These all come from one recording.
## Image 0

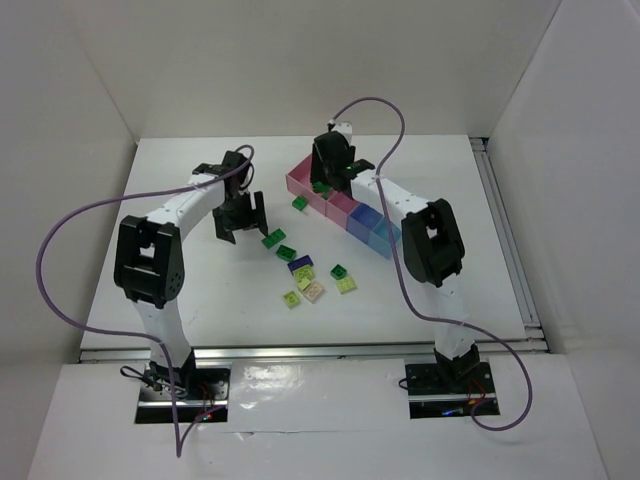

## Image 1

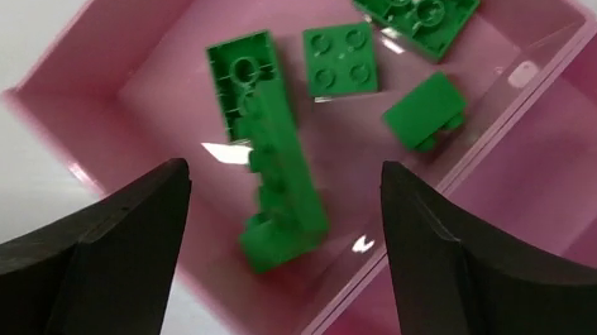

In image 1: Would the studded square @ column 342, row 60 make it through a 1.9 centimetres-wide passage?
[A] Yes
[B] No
B
